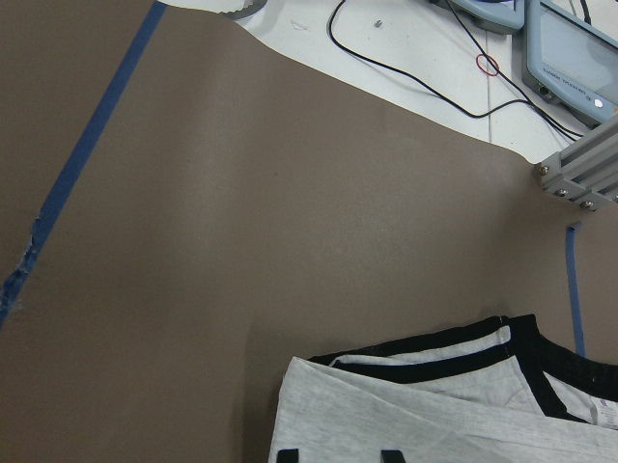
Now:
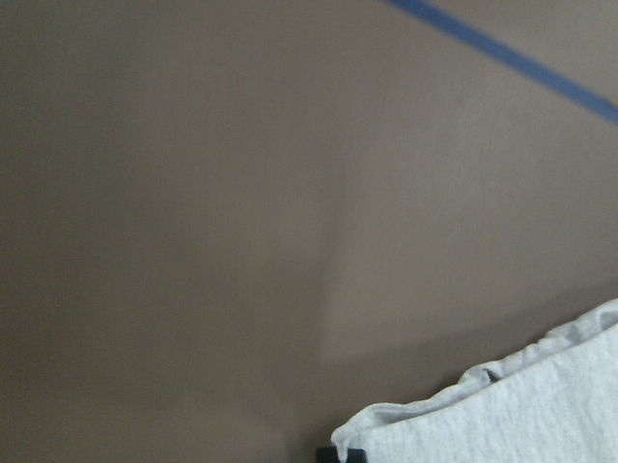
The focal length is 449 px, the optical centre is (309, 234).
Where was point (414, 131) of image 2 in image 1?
out of view
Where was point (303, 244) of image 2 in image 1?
out of view
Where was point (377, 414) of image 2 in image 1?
out of view
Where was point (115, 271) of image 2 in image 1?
out of view
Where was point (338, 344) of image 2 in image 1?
out of view
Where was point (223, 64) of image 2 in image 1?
out of view
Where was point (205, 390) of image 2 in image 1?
out of view
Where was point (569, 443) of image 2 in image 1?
out of view
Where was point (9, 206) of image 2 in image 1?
out of view
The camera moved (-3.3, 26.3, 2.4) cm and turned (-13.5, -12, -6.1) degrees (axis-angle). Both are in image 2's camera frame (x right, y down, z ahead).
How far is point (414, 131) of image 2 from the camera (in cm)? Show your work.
Same point in image 1: out of view, so can't triangulate
Estimated depth ~ 21.7 cm
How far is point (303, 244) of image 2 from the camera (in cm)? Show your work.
Same point in image 1: out of view, so can't triangulate
Estimated depth ~ 19.9 cm
